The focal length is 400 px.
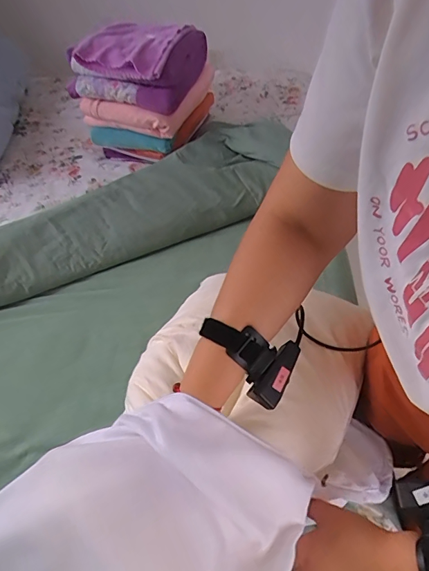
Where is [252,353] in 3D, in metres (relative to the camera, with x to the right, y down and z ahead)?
(0.037, 0.065, 0.379)

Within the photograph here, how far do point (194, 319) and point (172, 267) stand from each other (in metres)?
0.341

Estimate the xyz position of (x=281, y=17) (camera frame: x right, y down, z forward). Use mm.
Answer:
(276, -1096, 1620)

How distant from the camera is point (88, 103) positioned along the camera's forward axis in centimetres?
103.3

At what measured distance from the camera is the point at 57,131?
49.02 inches

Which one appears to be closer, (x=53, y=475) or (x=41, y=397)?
(x=53, y=475)

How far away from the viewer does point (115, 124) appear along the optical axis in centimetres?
104.8

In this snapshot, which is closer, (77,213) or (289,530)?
(289,530)

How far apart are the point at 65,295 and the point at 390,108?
30.98 inches

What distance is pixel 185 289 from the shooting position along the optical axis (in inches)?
34.50

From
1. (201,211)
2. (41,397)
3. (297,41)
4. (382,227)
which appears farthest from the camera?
(297,41)

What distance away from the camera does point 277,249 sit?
0.382 meters

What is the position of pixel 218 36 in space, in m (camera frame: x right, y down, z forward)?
(0.013, -0.870, 1.387)

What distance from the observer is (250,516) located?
1.194 ft

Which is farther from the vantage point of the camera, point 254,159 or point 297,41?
point 297,41

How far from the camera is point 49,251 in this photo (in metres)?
0.888

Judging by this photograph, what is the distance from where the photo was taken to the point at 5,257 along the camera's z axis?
33.92 inches

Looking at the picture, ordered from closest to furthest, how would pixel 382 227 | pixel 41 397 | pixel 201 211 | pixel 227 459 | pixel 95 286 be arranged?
pixel 382 227
pixel 227 459
pixel 41 397
pixel 95 286
pixel 201 211

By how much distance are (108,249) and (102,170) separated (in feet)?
1.110

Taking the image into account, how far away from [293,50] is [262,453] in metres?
1.807

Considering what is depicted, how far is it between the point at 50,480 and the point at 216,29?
4.830 feet

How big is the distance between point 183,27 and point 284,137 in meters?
0.402

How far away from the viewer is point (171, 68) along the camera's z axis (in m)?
1.014
